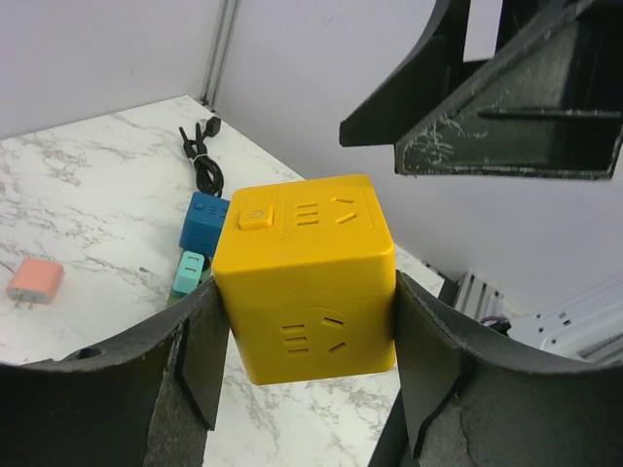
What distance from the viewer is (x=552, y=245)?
71.6 cm

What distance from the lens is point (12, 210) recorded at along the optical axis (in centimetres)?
50.5

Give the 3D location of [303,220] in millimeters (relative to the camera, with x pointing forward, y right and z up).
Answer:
(137, -5, 5)

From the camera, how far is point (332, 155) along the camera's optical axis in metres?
0.84

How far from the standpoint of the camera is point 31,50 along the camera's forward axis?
0.54m

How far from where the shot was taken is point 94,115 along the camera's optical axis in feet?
2.29

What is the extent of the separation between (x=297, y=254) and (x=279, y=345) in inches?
1.46

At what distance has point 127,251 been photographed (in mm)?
531

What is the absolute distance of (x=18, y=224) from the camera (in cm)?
49.5

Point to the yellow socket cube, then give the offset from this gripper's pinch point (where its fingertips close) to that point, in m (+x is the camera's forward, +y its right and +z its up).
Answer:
(307,282), offset (-0.028, -0.001, 0.003)

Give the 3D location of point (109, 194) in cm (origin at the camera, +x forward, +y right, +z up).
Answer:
(58.7, -32.1, 6.3)

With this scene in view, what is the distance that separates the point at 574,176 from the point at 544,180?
0.61 m

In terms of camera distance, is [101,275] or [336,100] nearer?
[101,275]

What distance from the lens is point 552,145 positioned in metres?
0.15

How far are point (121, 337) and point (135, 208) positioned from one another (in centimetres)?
55.8

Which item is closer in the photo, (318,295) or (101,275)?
(318,295)

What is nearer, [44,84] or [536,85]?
[536,85]

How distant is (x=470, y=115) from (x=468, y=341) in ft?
0.30
